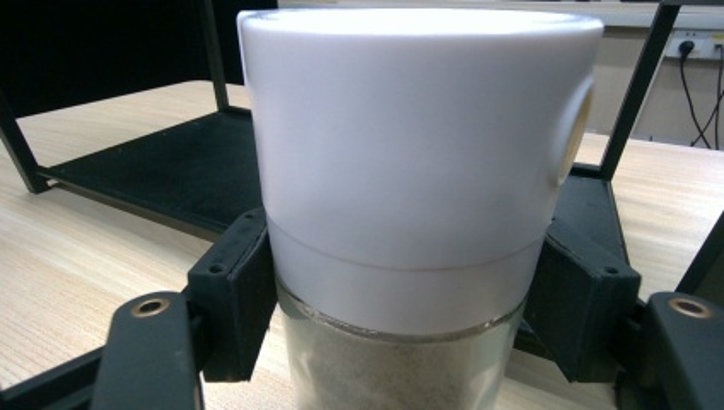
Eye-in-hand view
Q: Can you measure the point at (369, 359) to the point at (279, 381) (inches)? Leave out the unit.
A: 4.6
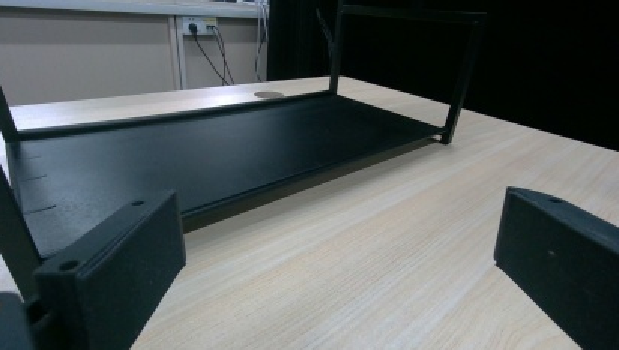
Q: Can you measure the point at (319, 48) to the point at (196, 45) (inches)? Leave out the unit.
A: 24.8
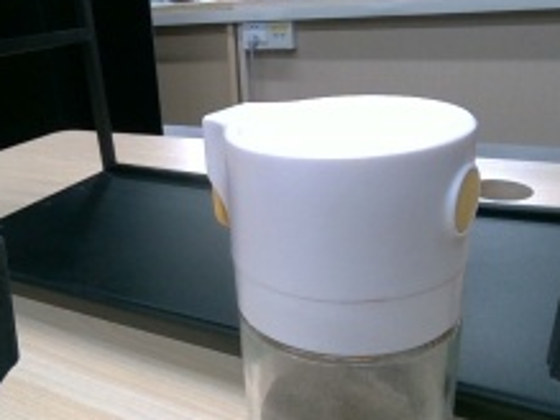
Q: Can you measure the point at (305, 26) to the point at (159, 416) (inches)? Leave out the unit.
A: 68.9
